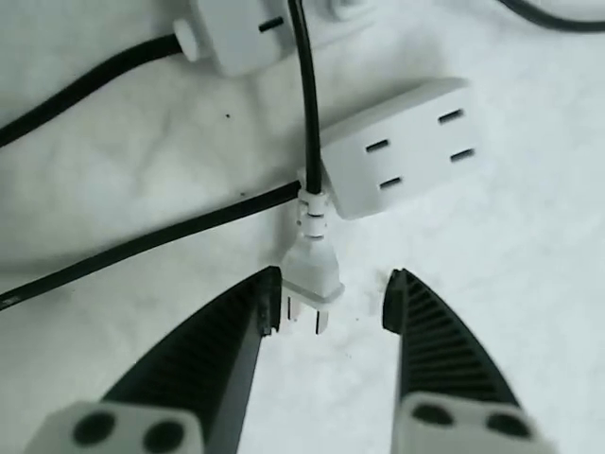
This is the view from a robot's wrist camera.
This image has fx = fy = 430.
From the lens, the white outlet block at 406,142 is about 12.8 cm away.
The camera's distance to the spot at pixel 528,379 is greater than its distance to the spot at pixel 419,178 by 4.9 cm.
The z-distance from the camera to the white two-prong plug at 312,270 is 14.0 cm.
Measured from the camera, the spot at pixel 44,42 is 13.3 cm away.
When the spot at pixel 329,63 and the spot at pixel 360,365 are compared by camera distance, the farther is the spot at pixel 360,365.
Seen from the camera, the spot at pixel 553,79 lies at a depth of 14.3 cm.
